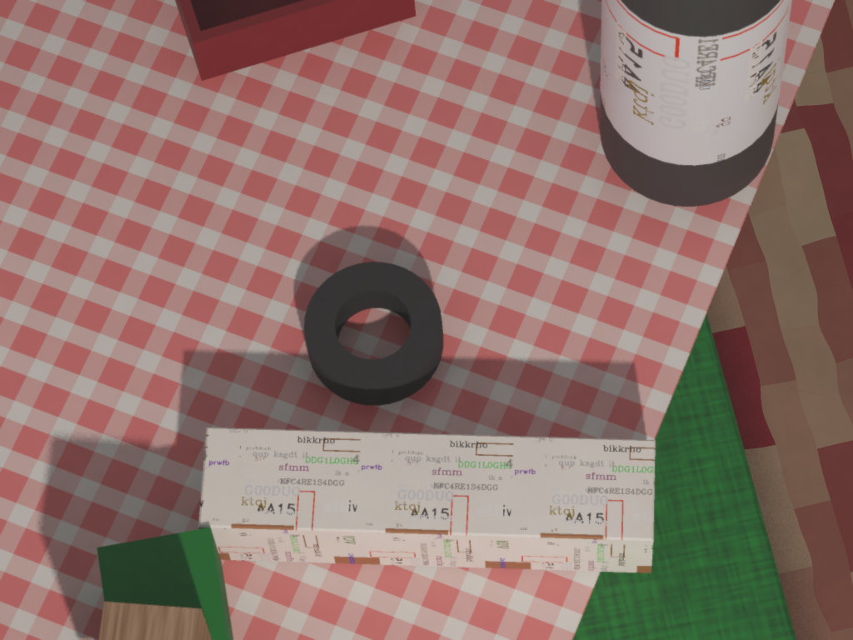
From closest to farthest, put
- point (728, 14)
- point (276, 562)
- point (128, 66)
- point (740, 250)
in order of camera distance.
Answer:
point (728, 14)
point (276, 562)
point (128, 66)
point (740, 250)

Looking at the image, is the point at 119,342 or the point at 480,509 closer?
the point at 480,509

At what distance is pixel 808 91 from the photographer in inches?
91.82

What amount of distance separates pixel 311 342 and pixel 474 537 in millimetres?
118

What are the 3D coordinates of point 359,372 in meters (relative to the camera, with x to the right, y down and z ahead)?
(-0.028, 0.022, 1.289)

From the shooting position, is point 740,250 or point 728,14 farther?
point 740,250

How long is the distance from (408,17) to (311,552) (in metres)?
0.259

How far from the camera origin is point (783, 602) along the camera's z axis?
1.262 m

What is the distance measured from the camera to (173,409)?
4.287 feet

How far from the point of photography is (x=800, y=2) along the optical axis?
137.3cm

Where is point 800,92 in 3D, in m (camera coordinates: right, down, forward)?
(0.282, -0.171, 2.332)

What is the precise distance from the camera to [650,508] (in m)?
1.237

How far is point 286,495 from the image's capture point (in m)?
1.246

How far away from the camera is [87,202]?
134.8 centimetres

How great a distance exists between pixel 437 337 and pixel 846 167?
106.4 cm

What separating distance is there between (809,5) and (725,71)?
0.161 m

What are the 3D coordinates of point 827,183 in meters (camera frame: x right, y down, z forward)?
(0.298, -0.101, 2.300)

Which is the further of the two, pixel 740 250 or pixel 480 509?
pixel 740 250

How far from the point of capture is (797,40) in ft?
4.480

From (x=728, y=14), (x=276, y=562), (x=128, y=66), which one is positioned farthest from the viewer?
(x=128, y=66)

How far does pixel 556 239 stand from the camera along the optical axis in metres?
1.331

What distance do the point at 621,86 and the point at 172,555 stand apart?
26.4 cm

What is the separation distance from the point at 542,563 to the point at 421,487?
0.203 ft
